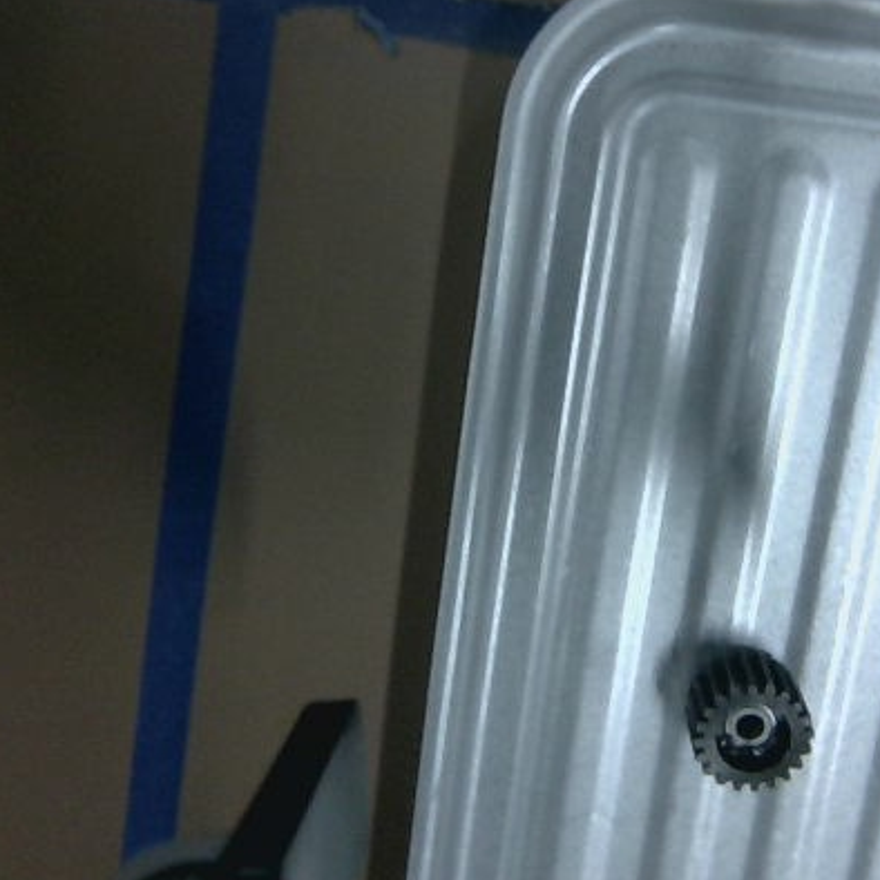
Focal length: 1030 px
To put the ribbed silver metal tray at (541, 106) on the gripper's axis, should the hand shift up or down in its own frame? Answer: Up
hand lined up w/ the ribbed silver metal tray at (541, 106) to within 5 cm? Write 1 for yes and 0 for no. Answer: 0
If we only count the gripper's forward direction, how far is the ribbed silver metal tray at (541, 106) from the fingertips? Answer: About 1.5 cm
